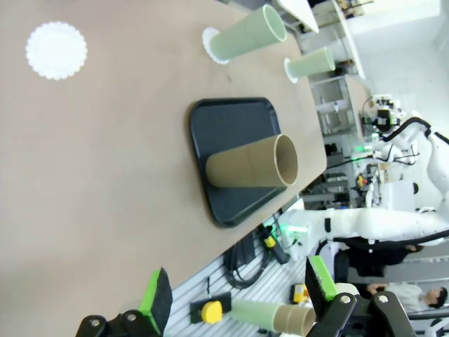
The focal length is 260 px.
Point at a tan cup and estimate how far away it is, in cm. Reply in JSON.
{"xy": [265, 163], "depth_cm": 38.5}
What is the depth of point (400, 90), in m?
3.293
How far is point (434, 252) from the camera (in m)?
2.948
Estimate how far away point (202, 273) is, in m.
0.646
